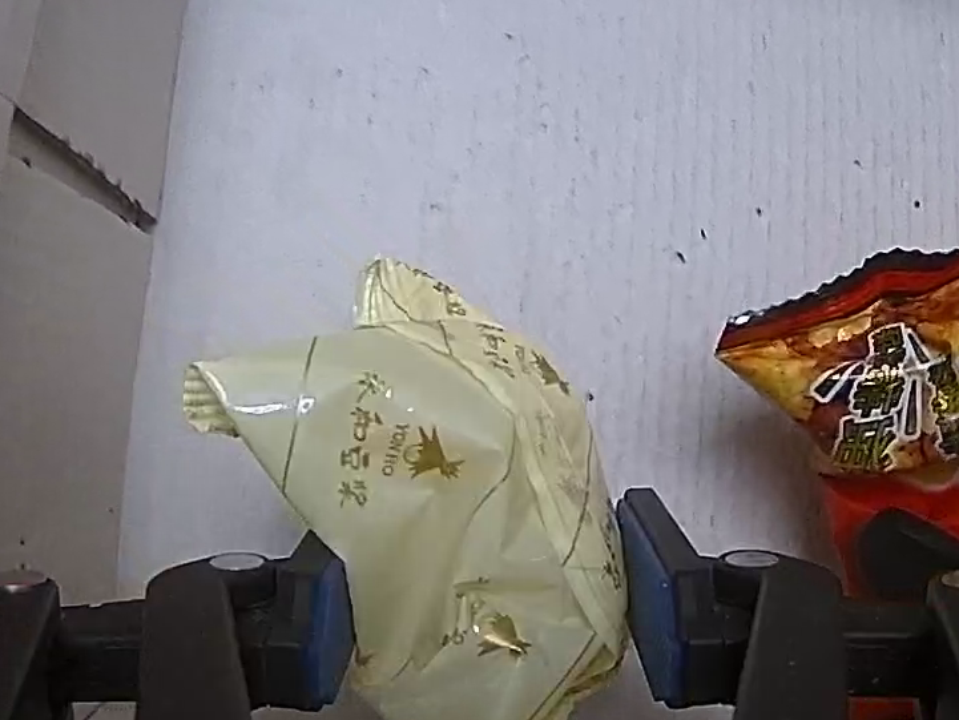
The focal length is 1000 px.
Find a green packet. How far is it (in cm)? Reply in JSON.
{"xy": [424, 438], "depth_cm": 12.2}
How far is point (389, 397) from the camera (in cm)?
12.2
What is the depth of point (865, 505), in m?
0.154
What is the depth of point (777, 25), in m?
0.212
